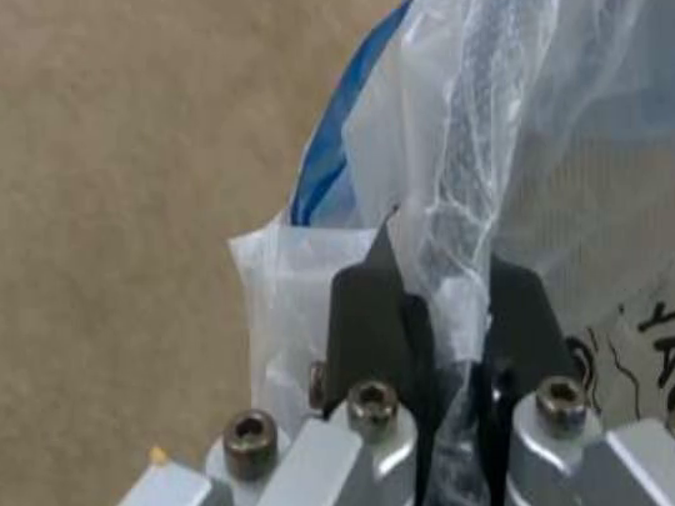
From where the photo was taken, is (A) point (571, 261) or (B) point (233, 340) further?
(B) point (233, 340)

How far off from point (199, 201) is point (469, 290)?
0.36 m

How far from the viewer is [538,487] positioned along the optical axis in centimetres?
9.1

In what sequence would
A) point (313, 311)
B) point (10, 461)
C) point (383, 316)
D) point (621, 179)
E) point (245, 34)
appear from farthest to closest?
1. point (245, 34)
2. point (10, 461)
3. point (621, 179)
4. point (313, 311)
5. point (383, 316)

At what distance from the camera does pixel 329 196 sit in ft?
0.58

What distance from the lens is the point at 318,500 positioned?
77 mm

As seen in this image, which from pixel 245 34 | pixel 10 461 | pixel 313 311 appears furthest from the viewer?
pixel 245 34

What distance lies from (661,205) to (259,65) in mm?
359

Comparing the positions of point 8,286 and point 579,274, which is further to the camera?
point 8,286

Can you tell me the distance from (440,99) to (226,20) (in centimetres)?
42.0

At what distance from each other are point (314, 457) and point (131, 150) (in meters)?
0.41

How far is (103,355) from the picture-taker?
408 mm

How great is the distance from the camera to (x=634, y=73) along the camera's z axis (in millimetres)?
173

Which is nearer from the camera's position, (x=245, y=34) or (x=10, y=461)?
(x=10, y=461)

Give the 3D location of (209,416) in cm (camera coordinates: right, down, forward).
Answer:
(-8.3, 8.2, 40.9)

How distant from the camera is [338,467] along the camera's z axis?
8.1cm

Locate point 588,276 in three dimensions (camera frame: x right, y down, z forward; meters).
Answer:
(0.088, 0.006, 0.208)

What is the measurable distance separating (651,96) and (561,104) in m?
0.03

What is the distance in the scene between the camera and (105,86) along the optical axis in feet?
1.53

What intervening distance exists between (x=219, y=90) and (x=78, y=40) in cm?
10.7

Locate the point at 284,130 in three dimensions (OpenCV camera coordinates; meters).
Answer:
(-0.040, -0.072, 0.484)

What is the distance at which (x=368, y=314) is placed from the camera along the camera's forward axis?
0.11 meters

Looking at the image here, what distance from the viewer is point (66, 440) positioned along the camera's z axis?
0.39 m
